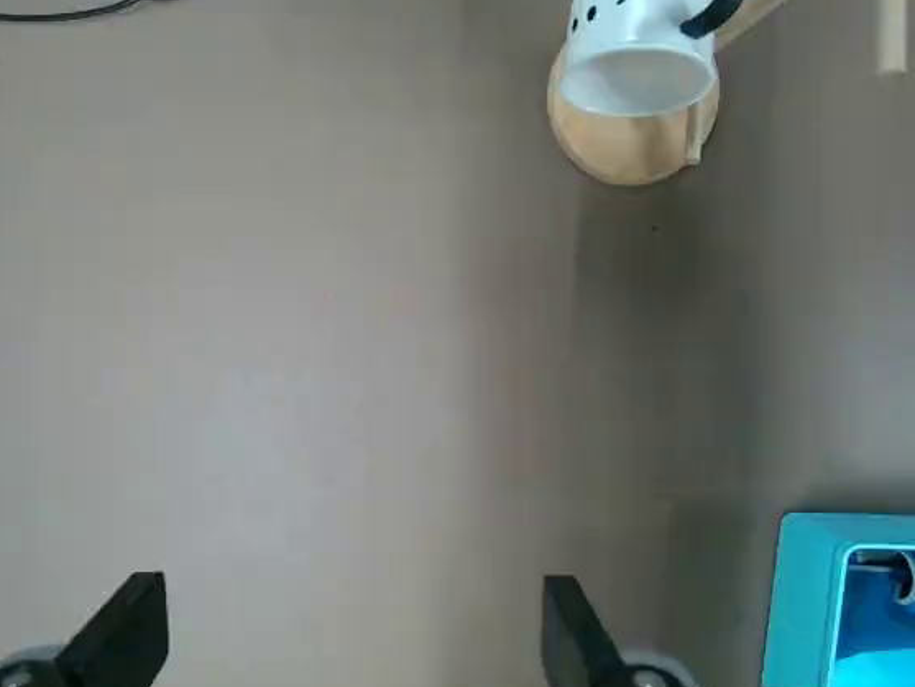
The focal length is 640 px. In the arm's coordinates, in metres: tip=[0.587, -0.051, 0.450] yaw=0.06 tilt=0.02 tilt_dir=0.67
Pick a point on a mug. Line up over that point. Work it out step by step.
Mug: at (639, 46)
Where the gripper would land: (382, 377)
Offset right in the image ~ 0.152 m
Offset up in the image ~ 0.216 m
Image right, in the arm's axes = (cos(yaw), sin(yaw)) = (cos(0.06), sin(0.06)) = (0.998, 0.060)
Image up, in the arm's axes = (-sin(yaw), cos(yaw)) = (-0.060, 0.998)
Move = offset right * image right + offset up * image up = 0.152 * (0.998, 0.060) + 0.216 * (-0.060, 0.998) = (0.139, 0.225) m
Goal = tip + move = (0.587, -0.051) + (0.139, 0.225) = (0.726, 0.174) m
Distance to move = sqrt(0.139**2 + 0.225**2) = 0.264 m
Lined up before the move (within 0.02 m)? 0.264 >= 0.02, so no
